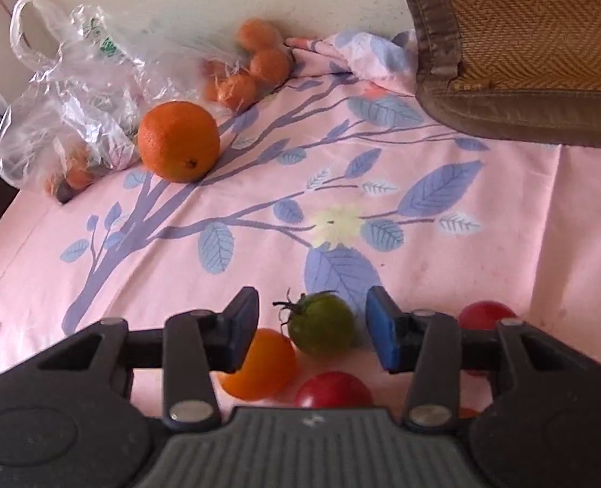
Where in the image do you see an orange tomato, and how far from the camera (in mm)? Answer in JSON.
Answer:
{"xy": [260, 365], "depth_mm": 160}

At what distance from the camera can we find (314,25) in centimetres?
34.2

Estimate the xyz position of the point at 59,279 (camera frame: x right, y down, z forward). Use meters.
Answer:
(-0.213, 0.037, 0.314)

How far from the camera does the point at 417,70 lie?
0.284 metres

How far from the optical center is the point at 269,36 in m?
0.349

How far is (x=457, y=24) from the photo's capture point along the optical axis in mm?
252

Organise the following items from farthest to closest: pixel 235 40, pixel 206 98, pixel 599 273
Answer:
pixel 235 40 → pixel 206 98 → pixel 599 273

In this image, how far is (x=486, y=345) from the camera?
87 mm

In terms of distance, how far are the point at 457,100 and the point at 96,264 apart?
296 mm

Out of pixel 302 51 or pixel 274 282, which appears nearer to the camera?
pixel 274 282

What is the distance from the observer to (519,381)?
0.206ft

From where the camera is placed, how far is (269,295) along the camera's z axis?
0.210 m

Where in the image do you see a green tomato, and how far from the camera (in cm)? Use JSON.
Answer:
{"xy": [322, 323], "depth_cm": 16.2}

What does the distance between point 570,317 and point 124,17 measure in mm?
450

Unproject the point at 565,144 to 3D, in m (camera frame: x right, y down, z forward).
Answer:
(0.149, -0.052, 0.187)

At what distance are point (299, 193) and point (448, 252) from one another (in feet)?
0.347

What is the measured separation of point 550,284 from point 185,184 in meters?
0.267

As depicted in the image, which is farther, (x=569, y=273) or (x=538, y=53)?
(x=538, y=53)

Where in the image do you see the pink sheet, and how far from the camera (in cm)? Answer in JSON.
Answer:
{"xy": [590, 232], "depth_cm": 14.8}

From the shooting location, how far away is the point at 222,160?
311 millimetres
